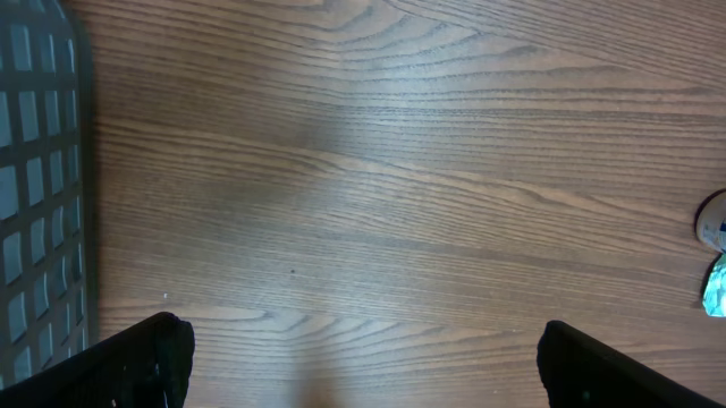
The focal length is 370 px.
By how much should the gripper move forward to bring its tips level with the dark grid basket at column 49, row 326?
1) 2.1 inches
2) 4.2 inches
3) 1.0 inches
4) 8.3 inches
Answer: 2)
do i go right to grab the dark grid basket at column 49, row 326?
1) Yes
2) No
Answer: 2)
